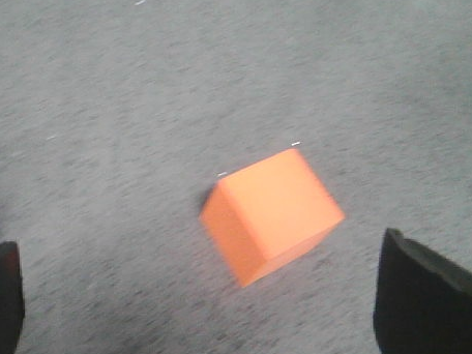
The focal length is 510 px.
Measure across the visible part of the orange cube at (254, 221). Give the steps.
Actual span ≈ 8.4 cm
Endpoints: (217, 244), (320, 181)
Span in the image = √((320 - 217)² + (244 - 181)²) = 121 px
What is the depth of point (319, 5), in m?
0.534
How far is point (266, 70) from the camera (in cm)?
46.9
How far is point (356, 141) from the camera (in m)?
0.444
